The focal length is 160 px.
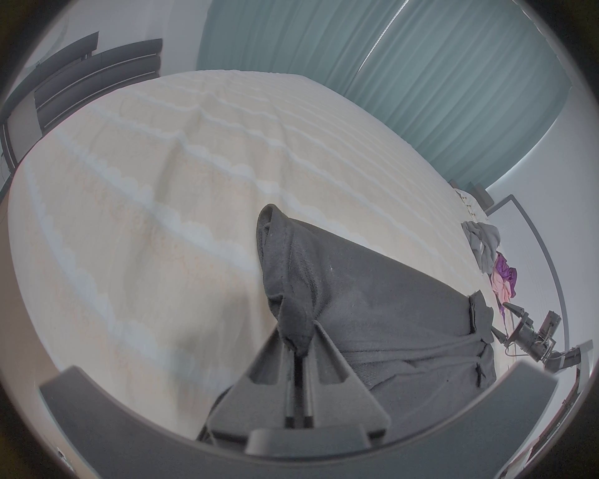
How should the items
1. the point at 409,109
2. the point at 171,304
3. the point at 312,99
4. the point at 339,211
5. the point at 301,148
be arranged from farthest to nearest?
1. the point at 409,109
2. the point at 312,99
3. the point at 301,148
4. the point at 339,211
5. the point at 171,304

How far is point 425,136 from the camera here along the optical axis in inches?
40.39

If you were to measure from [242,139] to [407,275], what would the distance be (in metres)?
0.250

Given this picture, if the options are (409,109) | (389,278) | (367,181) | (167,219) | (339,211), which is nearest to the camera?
(167,219)

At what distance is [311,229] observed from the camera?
145mm

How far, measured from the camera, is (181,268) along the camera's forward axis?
85 mm

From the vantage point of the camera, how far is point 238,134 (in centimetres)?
17.4

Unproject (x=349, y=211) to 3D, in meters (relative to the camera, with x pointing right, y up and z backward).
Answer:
(0.059, 0.033, -0.184)

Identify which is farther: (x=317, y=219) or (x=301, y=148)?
(x=301, y=148)

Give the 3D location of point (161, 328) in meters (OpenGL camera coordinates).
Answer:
(-0.075, -0.048, -0.065)

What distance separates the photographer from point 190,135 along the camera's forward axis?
0.138 metres

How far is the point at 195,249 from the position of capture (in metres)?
0.096

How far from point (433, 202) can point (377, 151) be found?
0.780ft

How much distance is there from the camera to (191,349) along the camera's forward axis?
67mm

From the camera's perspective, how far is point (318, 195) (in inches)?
6.93

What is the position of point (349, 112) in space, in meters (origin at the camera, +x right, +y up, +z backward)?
(0.205, 0.520, -0.537)

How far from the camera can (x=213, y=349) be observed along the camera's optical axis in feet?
0.236

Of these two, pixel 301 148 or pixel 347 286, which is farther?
pixel 301 148

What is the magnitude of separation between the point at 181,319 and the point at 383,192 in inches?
11.86

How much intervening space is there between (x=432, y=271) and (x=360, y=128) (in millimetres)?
471

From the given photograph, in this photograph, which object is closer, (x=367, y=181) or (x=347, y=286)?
(x=347, y=286)

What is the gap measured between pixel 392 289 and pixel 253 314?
0.428 feet

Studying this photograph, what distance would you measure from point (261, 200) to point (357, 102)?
1.517 meters
